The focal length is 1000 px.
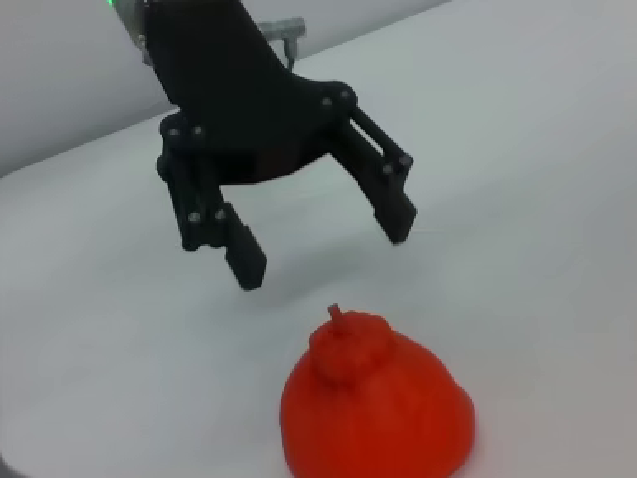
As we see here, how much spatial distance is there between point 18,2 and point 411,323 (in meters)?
0.47

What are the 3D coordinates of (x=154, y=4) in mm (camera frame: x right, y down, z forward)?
(-75, -107, 451)

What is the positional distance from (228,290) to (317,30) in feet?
1.23

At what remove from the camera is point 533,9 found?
33.80 inches

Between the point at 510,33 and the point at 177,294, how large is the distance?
37.9 centimetres

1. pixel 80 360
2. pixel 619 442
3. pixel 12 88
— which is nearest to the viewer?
pixel 619 442

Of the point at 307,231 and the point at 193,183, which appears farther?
the point at 307,231

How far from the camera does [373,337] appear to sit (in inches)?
17.37

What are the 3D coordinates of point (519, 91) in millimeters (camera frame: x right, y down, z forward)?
(148, -109, 734)

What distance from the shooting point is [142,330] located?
60.5cm

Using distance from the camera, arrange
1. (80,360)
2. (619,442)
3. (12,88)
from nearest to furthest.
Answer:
(619,442), (80,360), (12,88)

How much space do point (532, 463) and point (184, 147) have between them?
0.673ft

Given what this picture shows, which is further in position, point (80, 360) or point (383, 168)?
point (80, 360)

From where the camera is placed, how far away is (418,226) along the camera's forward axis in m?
0.62

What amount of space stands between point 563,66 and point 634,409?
1.213 ft

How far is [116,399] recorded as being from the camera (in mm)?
554

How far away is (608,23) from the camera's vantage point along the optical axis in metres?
0.79

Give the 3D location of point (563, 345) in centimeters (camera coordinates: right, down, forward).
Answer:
(11.9, 5.2, 49.1)

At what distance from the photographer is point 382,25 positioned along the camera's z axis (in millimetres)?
931

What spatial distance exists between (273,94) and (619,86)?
0.34m

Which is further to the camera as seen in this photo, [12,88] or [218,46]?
[12,88]

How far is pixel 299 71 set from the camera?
0.89 metres

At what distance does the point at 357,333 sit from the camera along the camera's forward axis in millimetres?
442
